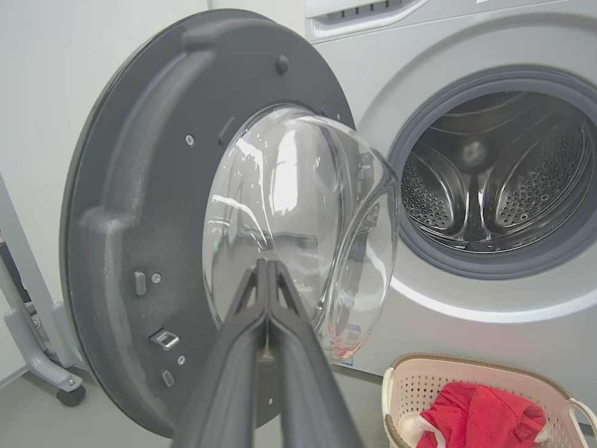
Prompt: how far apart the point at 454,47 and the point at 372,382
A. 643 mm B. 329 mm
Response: A.

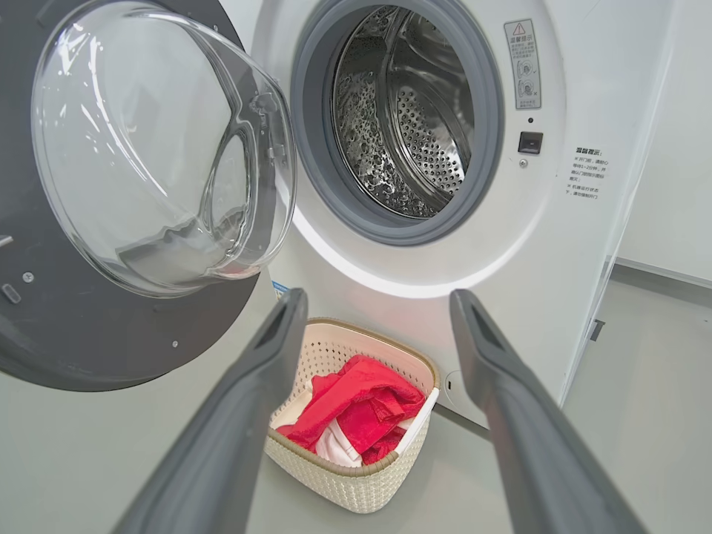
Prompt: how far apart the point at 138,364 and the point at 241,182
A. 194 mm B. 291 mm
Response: A.

